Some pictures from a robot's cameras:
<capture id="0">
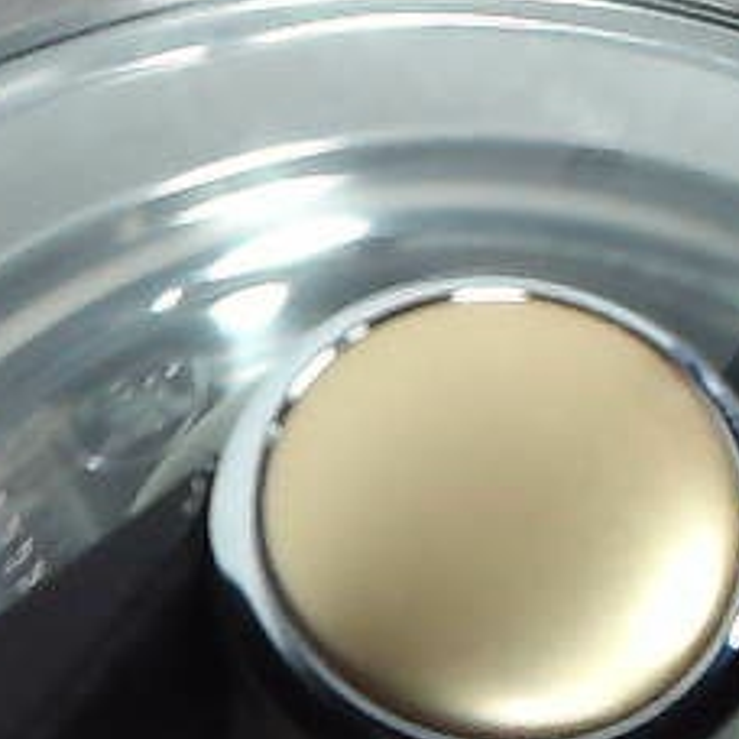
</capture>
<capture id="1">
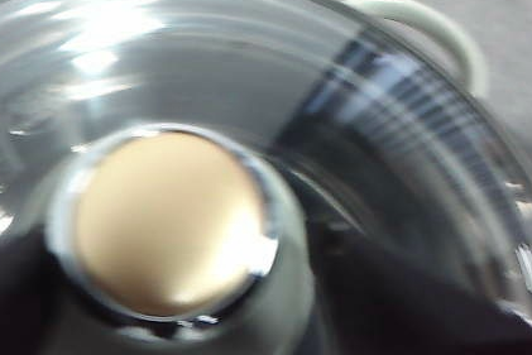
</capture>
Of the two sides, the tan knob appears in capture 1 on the left.
